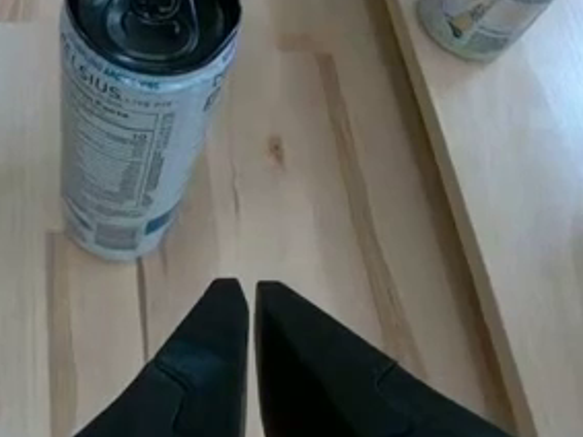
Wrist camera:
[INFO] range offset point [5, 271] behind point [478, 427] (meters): 0.24
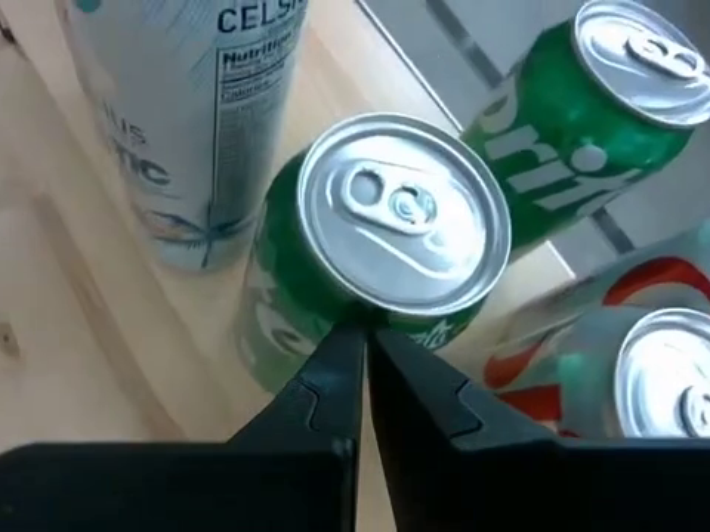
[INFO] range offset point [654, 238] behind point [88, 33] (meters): 1.43
